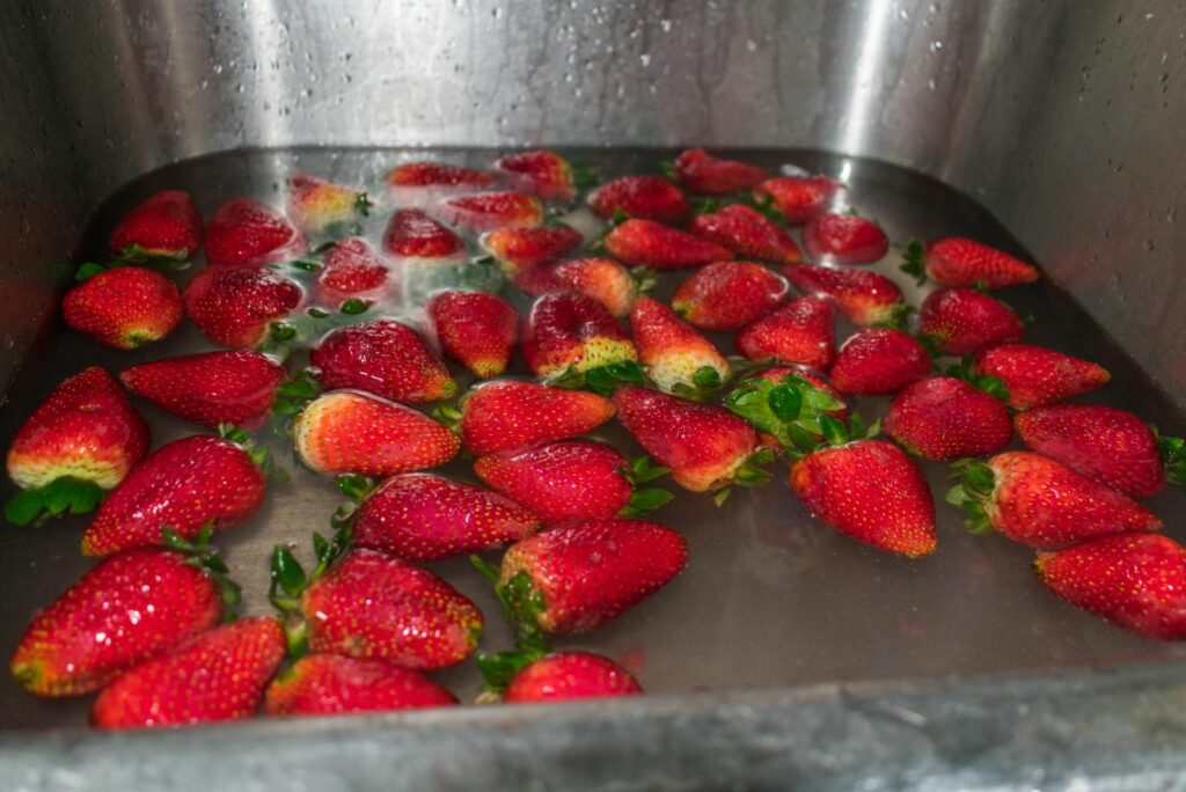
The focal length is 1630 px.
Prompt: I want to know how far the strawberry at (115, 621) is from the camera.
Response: 0.34 metres

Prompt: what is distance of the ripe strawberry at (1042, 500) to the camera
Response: 0.39 metres

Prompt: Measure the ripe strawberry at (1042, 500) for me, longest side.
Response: 0.05 metres

